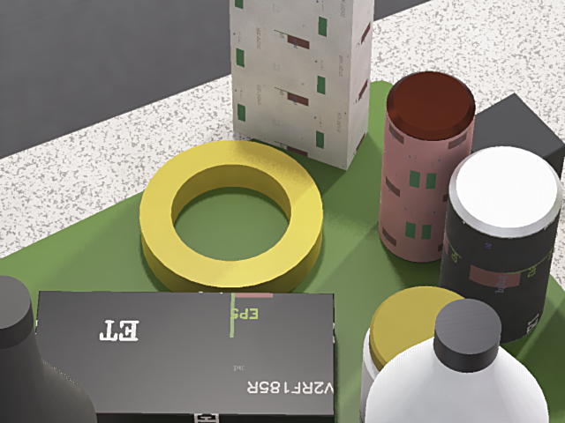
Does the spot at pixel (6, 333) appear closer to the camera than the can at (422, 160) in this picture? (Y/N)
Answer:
Y
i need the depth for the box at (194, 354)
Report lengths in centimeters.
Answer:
131cm
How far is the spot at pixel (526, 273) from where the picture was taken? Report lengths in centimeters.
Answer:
130cm
